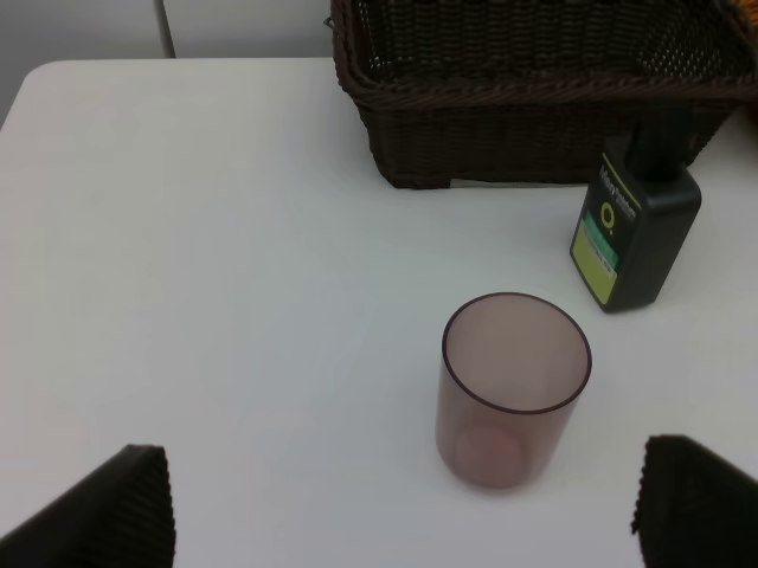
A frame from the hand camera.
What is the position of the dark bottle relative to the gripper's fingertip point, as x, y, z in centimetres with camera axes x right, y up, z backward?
(13.8, 5.9, -28.1)
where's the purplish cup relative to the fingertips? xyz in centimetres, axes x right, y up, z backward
(6.8, -2.6, -27.3)
